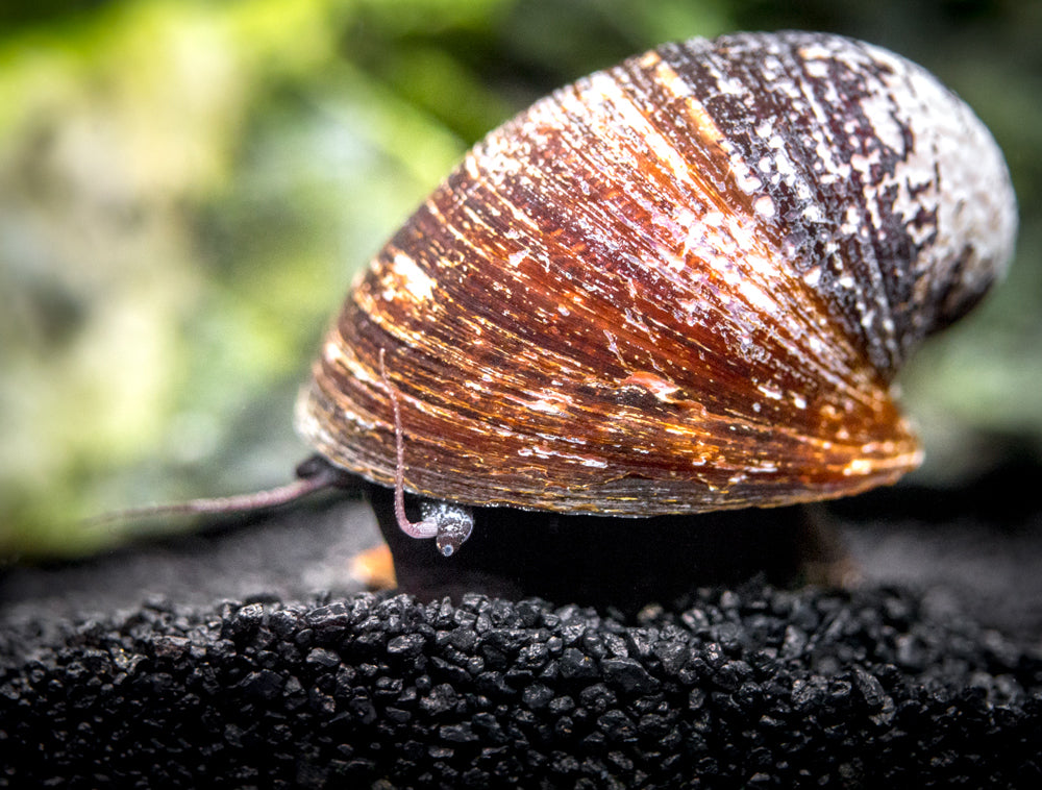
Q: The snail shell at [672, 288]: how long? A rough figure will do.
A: roughly 1 inch
